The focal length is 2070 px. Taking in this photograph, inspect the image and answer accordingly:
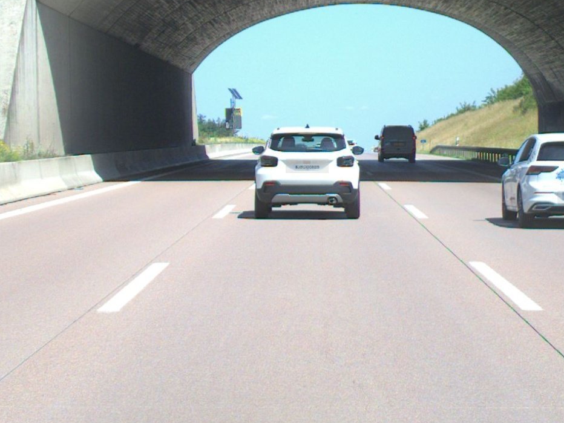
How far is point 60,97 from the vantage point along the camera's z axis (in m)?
54.0

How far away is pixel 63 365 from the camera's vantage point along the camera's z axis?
43.9 ft

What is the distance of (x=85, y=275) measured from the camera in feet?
69.2

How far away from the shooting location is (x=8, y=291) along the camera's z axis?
1910cm

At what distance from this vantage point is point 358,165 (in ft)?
106

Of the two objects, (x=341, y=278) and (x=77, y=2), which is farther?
(x=77, y=2)

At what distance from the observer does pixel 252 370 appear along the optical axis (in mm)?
13096

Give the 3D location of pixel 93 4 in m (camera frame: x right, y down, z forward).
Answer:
(-5.45, -5.94, 59.98)

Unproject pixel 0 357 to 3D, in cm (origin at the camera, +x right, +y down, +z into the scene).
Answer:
(-185, 96, 1377)

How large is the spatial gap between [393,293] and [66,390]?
738 cm

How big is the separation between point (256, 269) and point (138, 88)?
2094 inches

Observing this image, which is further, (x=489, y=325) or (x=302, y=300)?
(x=302, y=300)

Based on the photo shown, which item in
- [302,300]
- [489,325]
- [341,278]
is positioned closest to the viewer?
[489,325]

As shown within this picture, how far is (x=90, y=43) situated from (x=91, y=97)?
161 centimetres

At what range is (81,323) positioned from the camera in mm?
16196

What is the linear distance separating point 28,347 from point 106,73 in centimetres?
5114

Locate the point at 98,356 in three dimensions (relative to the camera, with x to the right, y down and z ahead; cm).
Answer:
(-123, 96, 1398)

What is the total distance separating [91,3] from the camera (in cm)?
5948

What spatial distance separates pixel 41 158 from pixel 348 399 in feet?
117

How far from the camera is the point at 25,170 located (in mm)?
43411

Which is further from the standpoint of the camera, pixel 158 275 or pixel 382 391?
pixel 158 275

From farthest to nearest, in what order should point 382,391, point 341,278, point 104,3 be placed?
point 104,3
point 341,278
point 382,391

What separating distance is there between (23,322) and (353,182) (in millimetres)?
16375
